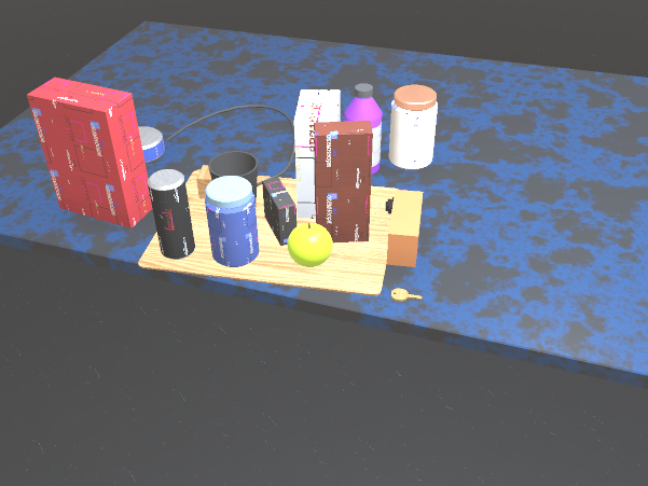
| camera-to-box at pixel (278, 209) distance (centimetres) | 108 |
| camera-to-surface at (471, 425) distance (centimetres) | 195 |
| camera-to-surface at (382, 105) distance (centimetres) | 149 |
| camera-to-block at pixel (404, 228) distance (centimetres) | 106 |
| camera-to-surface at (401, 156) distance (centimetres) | 127 |
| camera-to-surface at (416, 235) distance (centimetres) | 104 |
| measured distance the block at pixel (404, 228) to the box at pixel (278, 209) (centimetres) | 19 |
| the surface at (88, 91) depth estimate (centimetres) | 108 |
